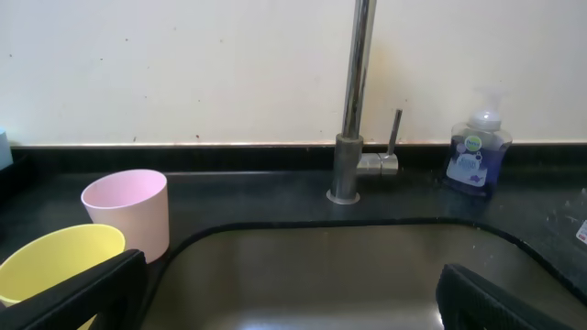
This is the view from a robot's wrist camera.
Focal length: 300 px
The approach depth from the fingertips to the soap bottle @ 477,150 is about 30.7 cm.
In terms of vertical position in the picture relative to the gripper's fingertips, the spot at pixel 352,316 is further down.
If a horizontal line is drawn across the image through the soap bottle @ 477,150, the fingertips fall below it.
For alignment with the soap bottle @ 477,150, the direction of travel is right.
